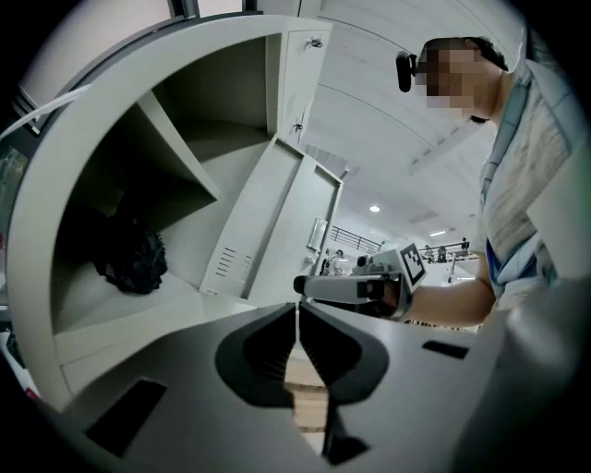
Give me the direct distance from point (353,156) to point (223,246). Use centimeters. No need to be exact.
Just about 198 centimeters.
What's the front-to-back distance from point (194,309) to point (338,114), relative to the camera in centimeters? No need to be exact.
by 110 centimeters
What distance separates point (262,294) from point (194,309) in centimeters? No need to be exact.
Close to 15 centimeters.
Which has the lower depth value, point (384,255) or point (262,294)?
It's point (384,255).
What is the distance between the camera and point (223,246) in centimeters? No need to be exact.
Looks like 27 centimeters.
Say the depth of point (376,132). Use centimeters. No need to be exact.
That's 135 centimeters.
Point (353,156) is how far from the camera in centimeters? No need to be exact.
I'd say 165 centimeters.
